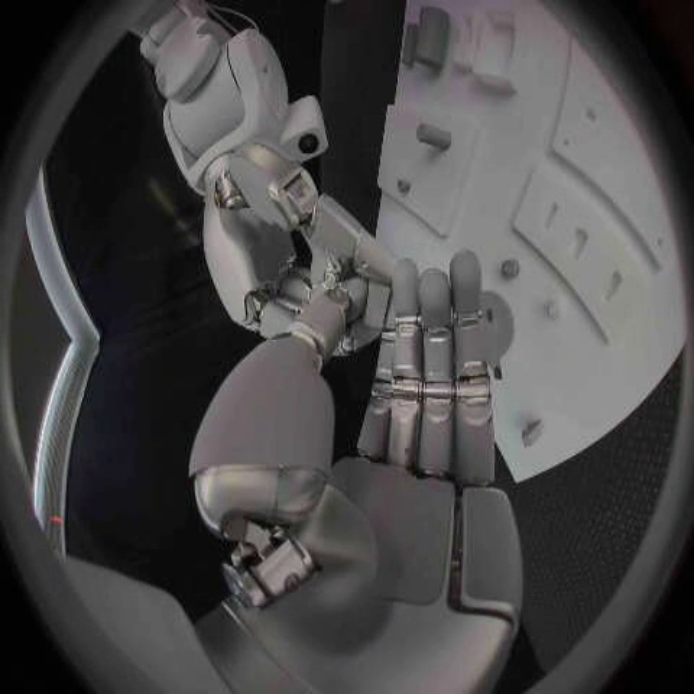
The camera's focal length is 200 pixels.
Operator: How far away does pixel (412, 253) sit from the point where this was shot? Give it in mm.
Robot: 273mm
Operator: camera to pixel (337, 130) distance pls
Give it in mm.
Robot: 357mm
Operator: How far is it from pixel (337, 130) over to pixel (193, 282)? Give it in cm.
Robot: 150.3cm
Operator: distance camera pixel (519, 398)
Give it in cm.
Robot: 16.2cm
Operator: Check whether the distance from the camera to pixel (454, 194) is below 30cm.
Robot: yes
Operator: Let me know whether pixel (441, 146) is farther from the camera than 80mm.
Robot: yes
